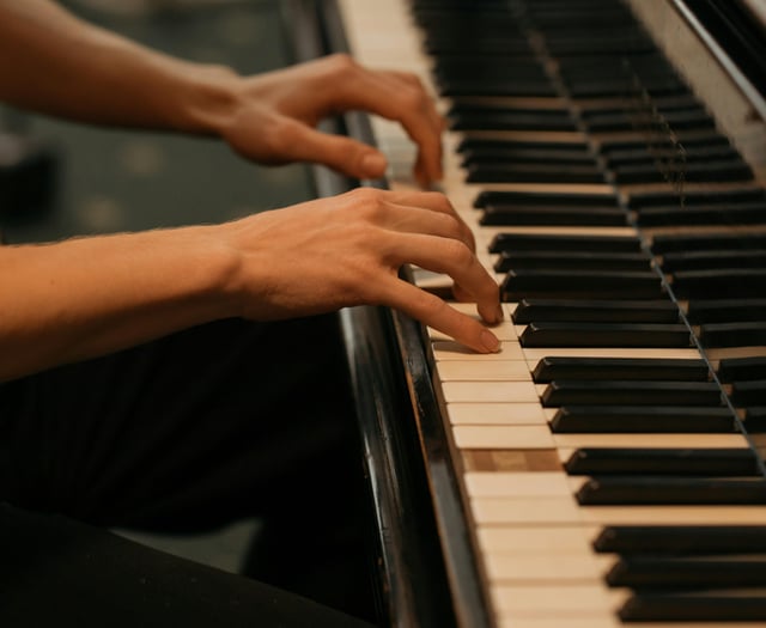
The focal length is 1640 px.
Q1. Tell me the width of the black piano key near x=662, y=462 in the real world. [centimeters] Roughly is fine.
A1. roughly 1 cm

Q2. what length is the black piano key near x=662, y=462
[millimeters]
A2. That's around 93 mm.

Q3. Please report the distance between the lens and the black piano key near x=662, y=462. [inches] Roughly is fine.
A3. About 31 in.

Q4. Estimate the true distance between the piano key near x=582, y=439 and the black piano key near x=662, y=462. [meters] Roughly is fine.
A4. Straight line: 0.04 m.

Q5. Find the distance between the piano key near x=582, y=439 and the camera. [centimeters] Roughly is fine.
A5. About 81 cm.

